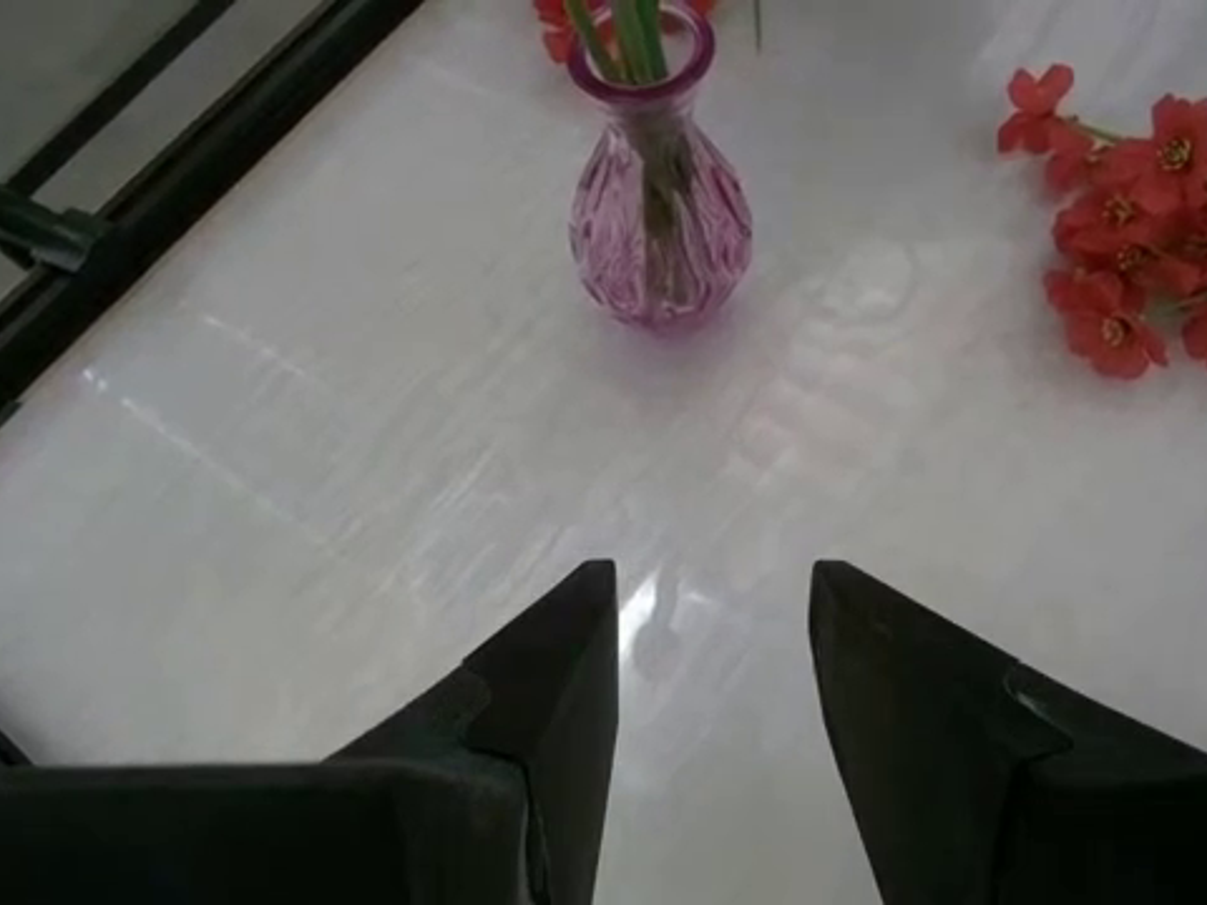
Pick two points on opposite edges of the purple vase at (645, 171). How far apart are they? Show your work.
Actual size ≈ 4.5 cm
Edges: (579, 185), (722, 156)
Size in the image = √((722 − 579)² + (185 − 156)²) = 146 px
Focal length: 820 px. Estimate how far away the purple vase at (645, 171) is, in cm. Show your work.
Depth = focal length × actual size ÷ size in the image = 820 × 4.5 ÷ 146 = 25.3 cm
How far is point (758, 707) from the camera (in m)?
0.245
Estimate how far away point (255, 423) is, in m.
0.297
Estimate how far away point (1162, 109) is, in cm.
23.6
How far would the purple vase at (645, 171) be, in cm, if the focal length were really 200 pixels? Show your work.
Depth = focal length × actual size ÷ size in the image = 200 × 4.5 ÷ 146 = 6.2 cm
